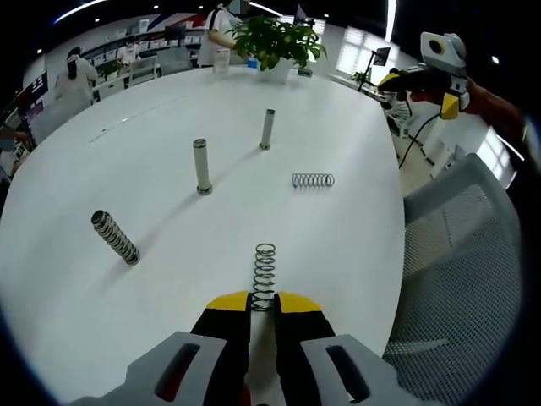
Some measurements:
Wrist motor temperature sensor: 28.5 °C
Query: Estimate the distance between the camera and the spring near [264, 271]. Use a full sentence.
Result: Relative to the camera, the spring near [264, 271] sits at a depth of 13.4 cm.
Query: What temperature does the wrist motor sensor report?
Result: The wrist motor temperature sensor reports 28.5 °C.
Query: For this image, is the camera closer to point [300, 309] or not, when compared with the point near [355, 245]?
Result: yes
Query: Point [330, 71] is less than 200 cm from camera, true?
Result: no
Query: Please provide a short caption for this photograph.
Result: Gripper working at a white table
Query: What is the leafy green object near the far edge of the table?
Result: It is a potted plant.
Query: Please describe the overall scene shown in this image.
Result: A gripper with yellow-tipped black fingers reaches over a white table on which metal coils and upright metal cylinders are placed. A second gripper device is visible at the upper right, above a grey mesh chair. The background shows a bright indoor room with people, a plant and further furniture.
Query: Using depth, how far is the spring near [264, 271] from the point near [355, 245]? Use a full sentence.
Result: The spring near [264, 271] and the point near [355, 245] sit about 9.6 cm from each other.
